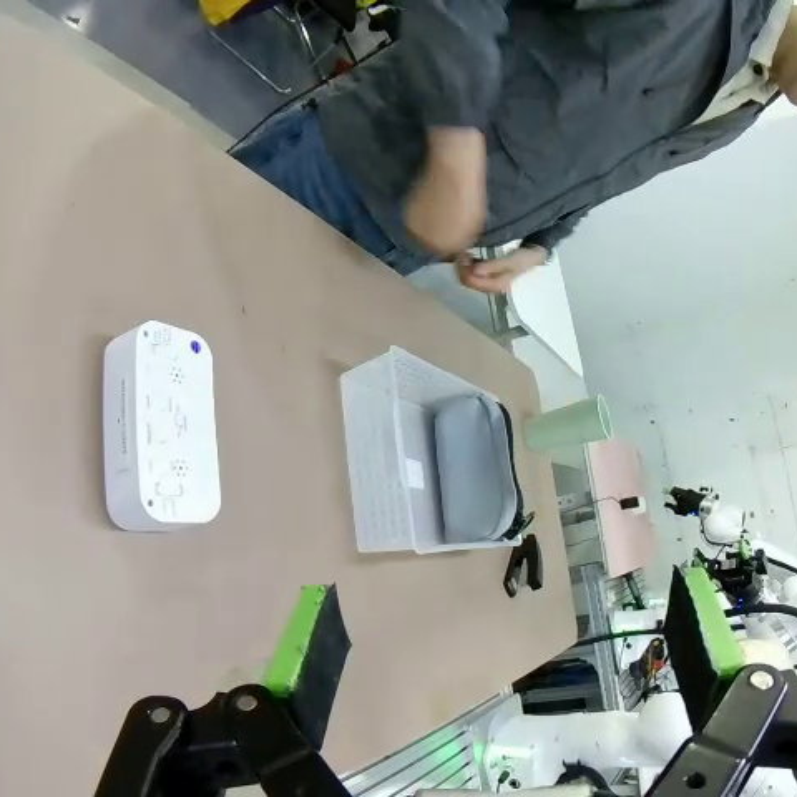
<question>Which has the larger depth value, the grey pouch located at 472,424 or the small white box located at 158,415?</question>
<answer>grey pouch</answer>
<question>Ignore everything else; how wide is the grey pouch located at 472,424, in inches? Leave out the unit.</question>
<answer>3.8</answer>
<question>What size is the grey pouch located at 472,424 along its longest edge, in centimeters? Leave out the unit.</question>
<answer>18.7</answer>
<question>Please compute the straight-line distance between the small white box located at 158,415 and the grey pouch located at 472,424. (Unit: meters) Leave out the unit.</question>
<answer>0.468</answer>
